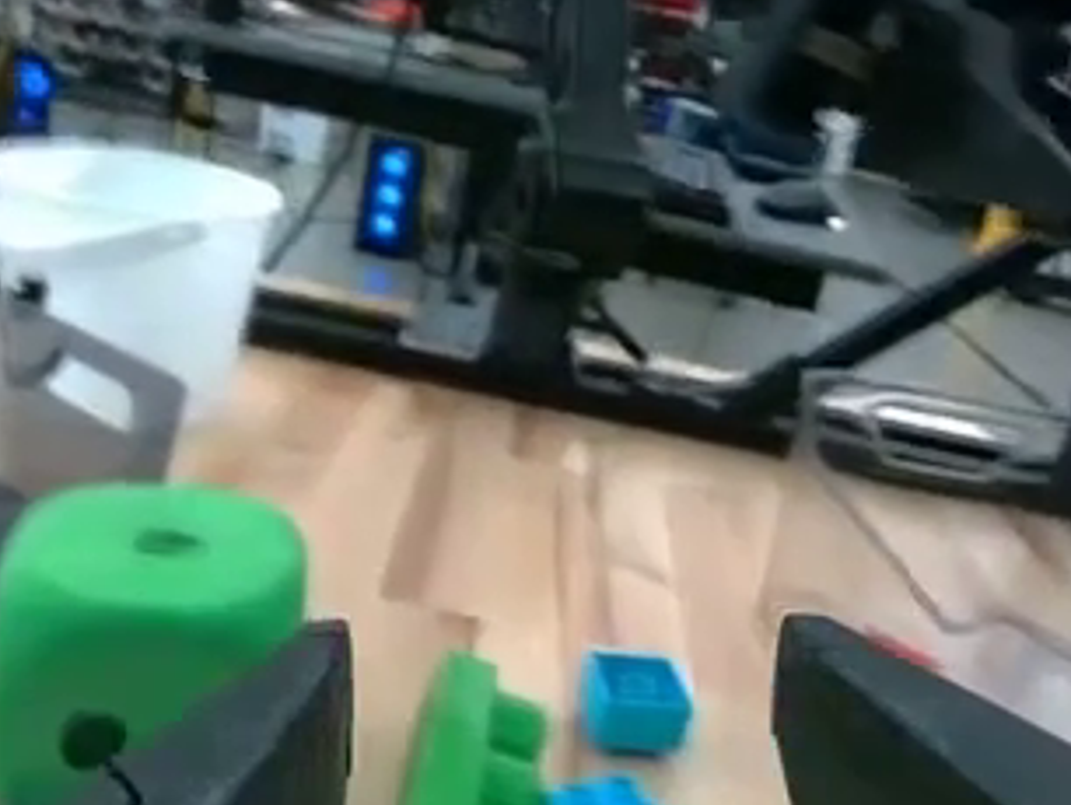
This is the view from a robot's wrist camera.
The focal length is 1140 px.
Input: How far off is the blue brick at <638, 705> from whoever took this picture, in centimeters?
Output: Approximately 38.0 cm.
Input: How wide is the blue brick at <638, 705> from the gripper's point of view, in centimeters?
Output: It's about 3.7 cm across.
